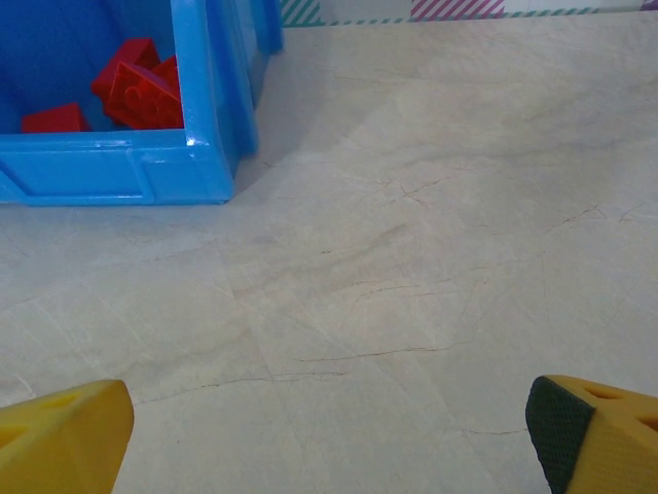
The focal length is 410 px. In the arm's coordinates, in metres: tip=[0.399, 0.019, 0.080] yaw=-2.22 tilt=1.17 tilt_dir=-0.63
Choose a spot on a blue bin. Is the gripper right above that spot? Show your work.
Blue bin: at (58, 43)
Where the gripper would land: (339, 468)
Offset right in the picture ≈ -0.181 m
Offset up in the picture ≈ 0.245 m
Picture right, in the arm's axes = (cos(yaw), sin(yaw)) = (cos(-2.22), sin(-2.22)) = (-0.605, -0.797)
Picture up, in the arm's axes = (-sin(yaw), cos(yaw)) = (0.797, -0.605)
Move = offset right · picture right + offset up · picture up = -0.181 · (-0.605, -0.797) + 0.245 · (0.797, -0.605) = (0.305, -0.004) m
Target = tip + move = (0.399, 0.019) + (0.305, -0.004) = (0.704, 0.015) m
Length of the move = √(0.305² + (-0.004)²) = 0.305 m
Lined up (within 0.02 m)? 0.305 ≥ 0.02, so no
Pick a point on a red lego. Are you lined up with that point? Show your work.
Red lego: at (63, 118)
Where the gripper would land: (339, 468)
Offset right in the picture ≈ -0.156 m
Offset up in the picture ≈ 0.176 m
Picture right, in the arm's axes = (cos(yaw), sin(yaw)) = (cos(-2.22), sin(-2.22)) = (-0.605, -0.797)
Picture up, in the arm's axes = (-sin(yaw), cos(yaw)) = (0.797, -0.605)
Move = offset right · picture right + offset up · picture up = -0.156 · (-0.605, -0.797) + 0.176 · (0.797, -0.605) = (0.235, 0.018) m
Target = tip + move = (0.399, 0.019) + (0.235, 0.018) = (0.634, 0.037) m
Length of the move = √(0.235² + 0.018²) = 0.236 m
Lined up (within 0.02 m)? 0.236 ≥ 0.02, so no
